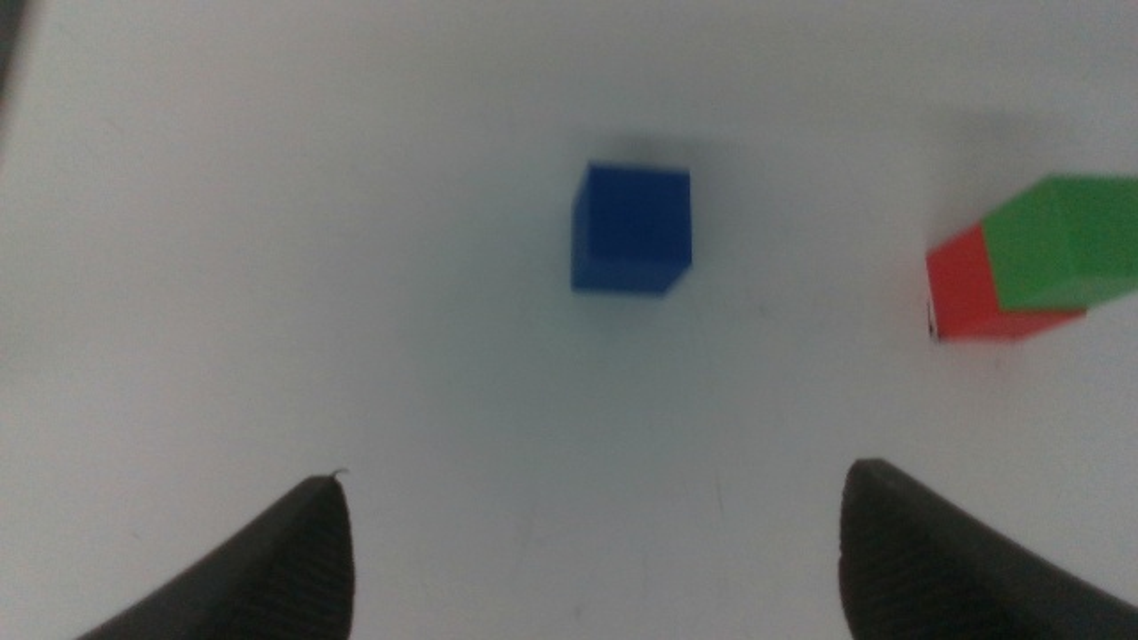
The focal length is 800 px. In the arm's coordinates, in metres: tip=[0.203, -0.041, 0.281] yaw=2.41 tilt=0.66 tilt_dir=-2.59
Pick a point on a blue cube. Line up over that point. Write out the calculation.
Blue cube: at (633, 226)
Spot straight below the gripper: (458, 536)
Error right in the picture ≈ 0.078 m
Error up in the picture ≈ 0.141 m
Picture right, in the arm's axes = (cos(yaw), sin(yaw)) = (cos(2.41), sin(2.41)) = (-0.744, 0.668)
Picture up, in the arm's axes = (-sin(yaw), cos(yaw)) = (-0.668, -0.744)
Move = error right × picture right + error up × picture up = 0.078 × (-0.744, 0.668) + 0.141 × (-0.668, -0.744) = (-0.152, -0.053) m
Target = tip + move = (0.203, -0.041) + (-0.152, -0.053) = (0.051, -0.094) m
Length of the move = √((-0.152)² + (-0.053)²) = 0.161 m
Lined up already (within 0.02 m)? 0.161 ≥ 0.02, so no
